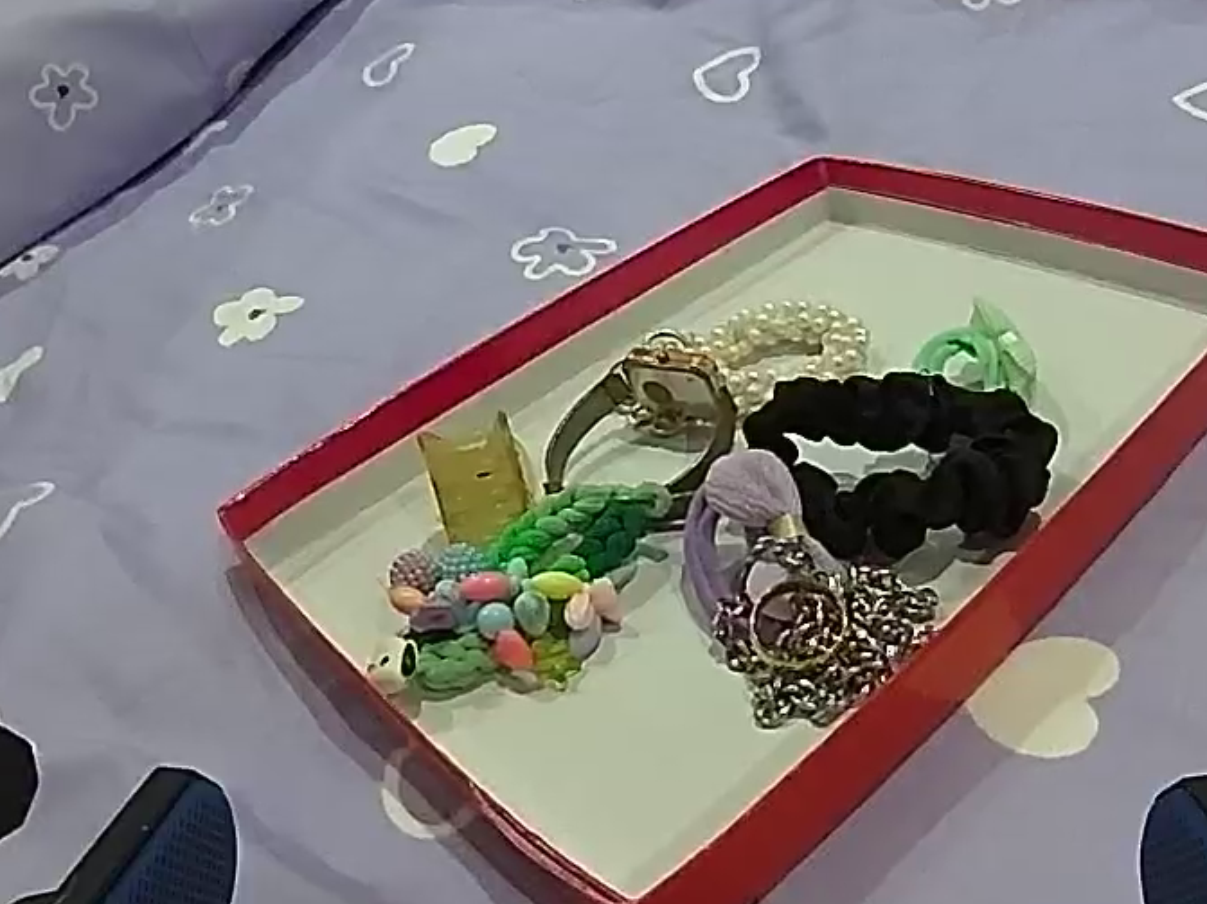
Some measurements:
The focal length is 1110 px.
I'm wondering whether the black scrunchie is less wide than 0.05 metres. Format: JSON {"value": false}
